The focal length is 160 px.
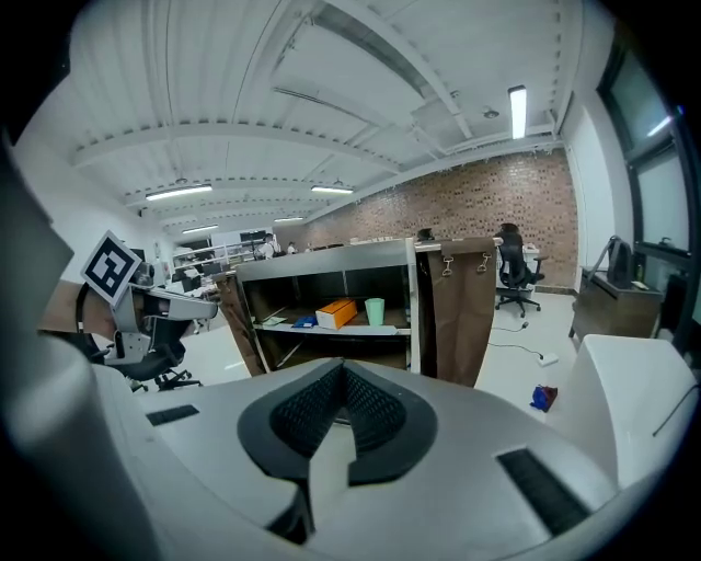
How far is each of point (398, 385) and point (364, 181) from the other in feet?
15.75

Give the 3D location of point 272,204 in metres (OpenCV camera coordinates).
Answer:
(-2.244, -2.218, 4.369)

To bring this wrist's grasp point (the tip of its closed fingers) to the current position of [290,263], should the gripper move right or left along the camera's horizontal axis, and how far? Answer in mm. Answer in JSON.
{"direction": "left", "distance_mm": 200}

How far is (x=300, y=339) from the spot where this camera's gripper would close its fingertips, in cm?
112.4

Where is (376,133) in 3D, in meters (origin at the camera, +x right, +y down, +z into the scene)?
(0.451, -2.388, 2.153)

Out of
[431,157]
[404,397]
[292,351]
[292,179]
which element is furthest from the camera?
[292,179]

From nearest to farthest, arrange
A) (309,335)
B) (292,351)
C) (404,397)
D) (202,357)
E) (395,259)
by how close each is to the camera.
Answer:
(404,397) → (395,259) → (292,351) → (309,335) → (202,357)

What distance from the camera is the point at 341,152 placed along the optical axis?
2403mm

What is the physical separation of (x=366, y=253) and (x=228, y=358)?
6.973 feet

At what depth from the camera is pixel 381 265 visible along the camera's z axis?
1.626ft

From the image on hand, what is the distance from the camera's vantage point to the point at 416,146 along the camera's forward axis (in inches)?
100.25

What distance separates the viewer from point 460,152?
237.1cm

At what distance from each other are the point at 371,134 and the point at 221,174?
2.82m

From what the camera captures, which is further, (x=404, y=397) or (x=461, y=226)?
(x=461, y=226)

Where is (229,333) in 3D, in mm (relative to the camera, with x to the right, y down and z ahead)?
(-1918, 870, 2262)

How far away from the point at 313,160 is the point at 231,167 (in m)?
1.54

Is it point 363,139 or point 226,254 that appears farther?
point 226,254

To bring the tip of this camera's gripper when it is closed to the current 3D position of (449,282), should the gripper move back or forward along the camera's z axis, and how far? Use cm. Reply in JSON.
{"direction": "forward", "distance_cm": 37.6}

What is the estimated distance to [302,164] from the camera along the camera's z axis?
112.93 inches

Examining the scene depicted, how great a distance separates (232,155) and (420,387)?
11.059 feet

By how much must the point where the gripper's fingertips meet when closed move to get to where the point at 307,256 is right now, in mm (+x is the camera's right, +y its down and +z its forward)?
(-134, -131, 444)

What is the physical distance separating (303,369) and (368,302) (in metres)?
0.51

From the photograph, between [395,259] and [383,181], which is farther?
[383,181]

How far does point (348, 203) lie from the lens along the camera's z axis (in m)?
4.73

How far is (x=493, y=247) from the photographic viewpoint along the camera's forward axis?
39.9cm

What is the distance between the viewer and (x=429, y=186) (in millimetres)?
3126

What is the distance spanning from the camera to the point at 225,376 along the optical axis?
1.32 metres
